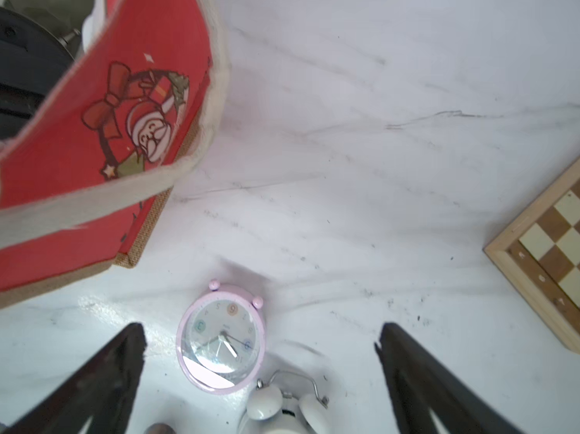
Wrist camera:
Measure the gap from the fingertips to the pink clock at (222, 340).

The gap is 18.2 centimeters.

